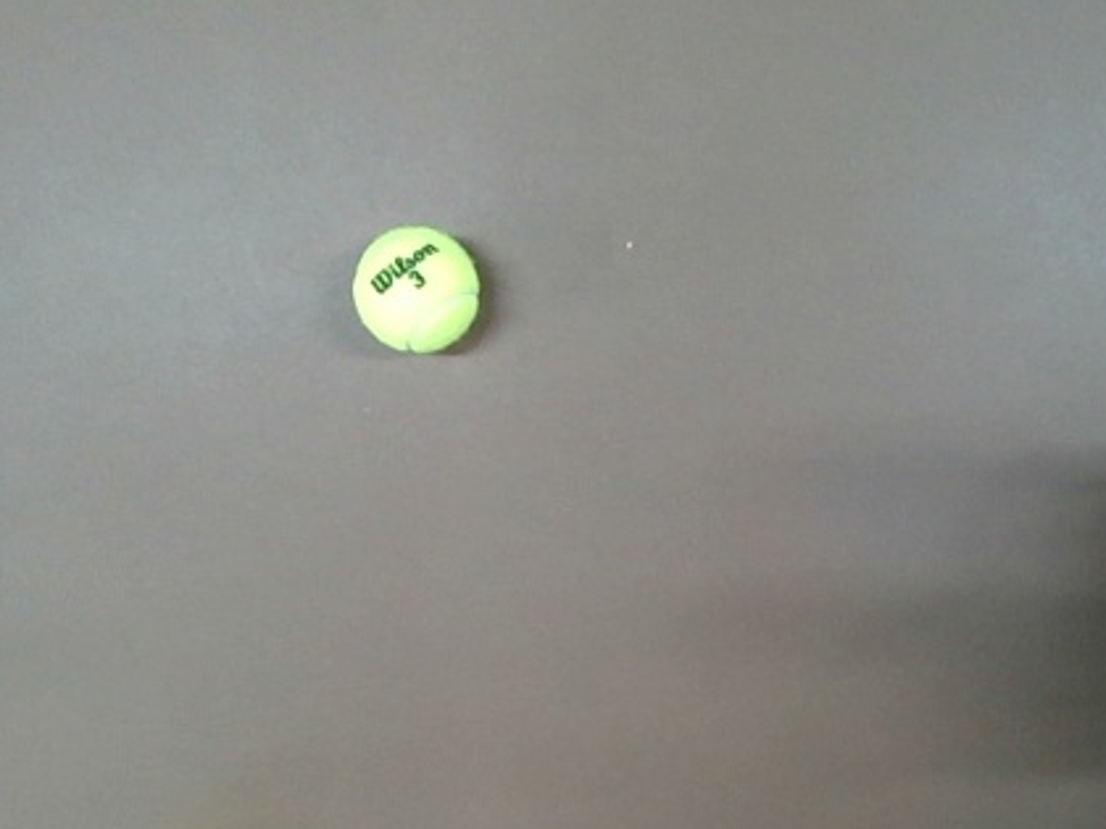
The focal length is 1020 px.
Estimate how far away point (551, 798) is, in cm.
66.5
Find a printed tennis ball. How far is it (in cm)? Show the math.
Position in the image: (414, 277)
Opposite edges: (416, 227), (416, 351)
Span in pixels = 351 - 227 = 124 px
Real span ~ 6.6 cm
Depth = focal length * real span / span in pixels = 1020 * 6.6 / 124 = 54.3 cm
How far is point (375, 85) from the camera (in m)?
0.58
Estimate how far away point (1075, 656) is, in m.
0.63
